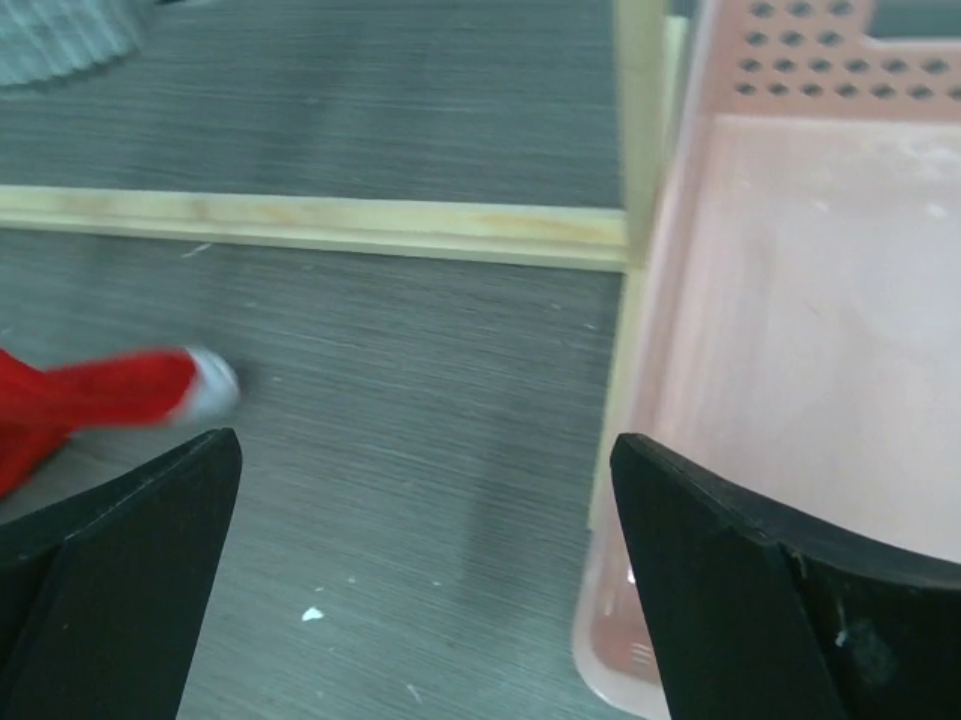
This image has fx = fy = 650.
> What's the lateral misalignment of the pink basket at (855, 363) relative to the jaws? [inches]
Roughly 7.6 in right.
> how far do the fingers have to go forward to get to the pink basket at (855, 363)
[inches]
4.1 in or so.
